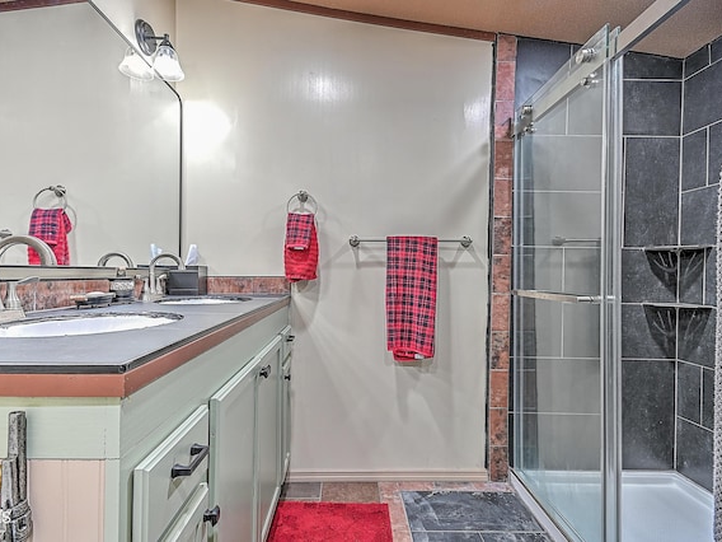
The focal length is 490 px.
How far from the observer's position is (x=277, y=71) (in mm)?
2401

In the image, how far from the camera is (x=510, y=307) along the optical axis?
2.38m

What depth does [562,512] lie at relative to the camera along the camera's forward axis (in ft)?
6.21

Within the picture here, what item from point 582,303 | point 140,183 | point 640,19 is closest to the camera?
point 640,19

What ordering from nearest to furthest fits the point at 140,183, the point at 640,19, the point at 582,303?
the point at 640,19, the point at 582,303, the point at 140,183

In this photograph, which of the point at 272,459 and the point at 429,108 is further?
the point at 429,108

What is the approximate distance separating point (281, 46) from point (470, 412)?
79.2 inches

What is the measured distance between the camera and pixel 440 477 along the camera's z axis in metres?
2.39

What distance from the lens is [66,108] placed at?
5.23 feet

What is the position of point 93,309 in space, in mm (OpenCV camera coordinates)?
(-837, 121, 1524)

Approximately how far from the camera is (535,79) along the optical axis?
7.95 feet

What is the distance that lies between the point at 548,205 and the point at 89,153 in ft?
5.82

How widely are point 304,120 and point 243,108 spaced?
304 mm

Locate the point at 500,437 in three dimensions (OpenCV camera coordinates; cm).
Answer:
(67, 80, 238)

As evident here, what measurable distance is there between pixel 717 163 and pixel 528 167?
0.79 m

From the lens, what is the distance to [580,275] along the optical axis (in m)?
1.77

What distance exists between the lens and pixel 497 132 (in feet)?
7.86

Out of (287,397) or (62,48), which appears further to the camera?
(287,397)

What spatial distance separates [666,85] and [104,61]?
2.50 m

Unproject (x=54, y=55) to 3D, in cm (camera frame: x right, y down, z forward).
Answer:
(-98, -68, 155)

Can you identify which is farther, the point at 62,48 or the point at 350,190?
the point at 350,190

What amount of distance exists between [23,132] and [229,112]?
1.13m

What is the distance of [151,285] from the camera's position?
2031 mm
